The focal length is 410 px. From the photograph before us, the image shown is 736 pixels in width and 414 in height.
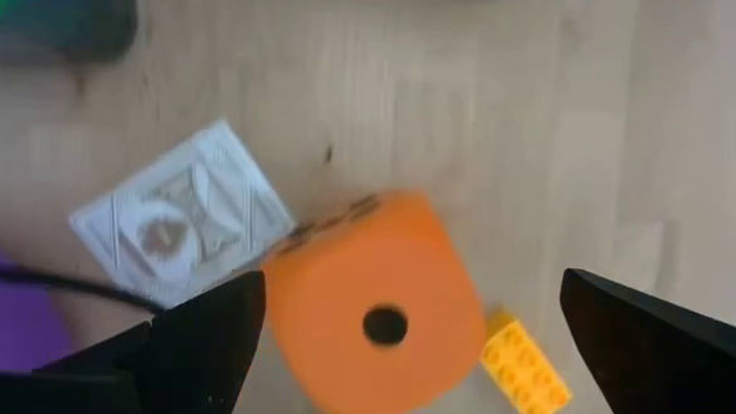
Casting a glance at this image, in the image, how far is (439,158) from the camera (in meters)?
0.23

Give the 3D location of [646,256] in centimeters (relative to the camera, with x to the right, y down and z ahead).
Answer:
(17.5, 3.1, 24.8)

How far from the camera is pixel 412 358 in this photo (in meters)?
0.15

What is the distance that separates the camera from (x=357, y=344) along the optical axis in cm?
15.2

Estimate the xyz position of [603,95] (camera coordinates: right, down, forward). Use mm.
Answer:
(138, -66, 236)

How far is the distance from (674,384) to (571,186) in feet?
0.62

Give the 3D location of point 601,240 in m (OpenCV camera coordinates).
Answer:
(0.143, 0.020, 0.244)

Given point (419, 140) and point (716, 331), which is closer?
point (716, 331)

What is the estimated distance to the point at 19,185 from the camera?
0.686 feet

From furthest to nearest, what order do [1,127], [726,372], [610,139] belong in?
1. [610,139]
2. [1,127]
3. [726,372]

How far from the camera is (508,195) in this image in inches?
9.29

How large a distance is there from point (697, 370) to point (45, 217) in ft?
0.88

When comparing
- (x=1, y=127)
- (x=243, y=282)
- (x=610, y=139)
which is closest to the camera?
(x=243, y=282)

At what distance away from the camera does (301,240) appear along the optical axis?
0.18 metres

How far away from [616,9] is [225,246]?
0.838 feet

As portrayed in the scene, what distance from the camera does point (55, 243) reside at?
213mm

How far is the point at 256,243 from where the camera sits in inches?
8.10

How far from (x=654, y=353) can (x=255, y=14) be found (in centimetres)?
22.0

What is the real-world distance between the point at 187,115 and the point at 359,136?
91mm

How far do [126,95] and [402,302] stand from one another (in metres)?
0.18

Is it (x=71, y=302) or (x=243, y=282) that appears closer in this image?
(x=243, y=282)

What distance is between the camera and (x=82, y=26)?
16.9 cm

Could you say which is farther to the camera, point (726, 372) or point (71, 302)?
point (71, 302)
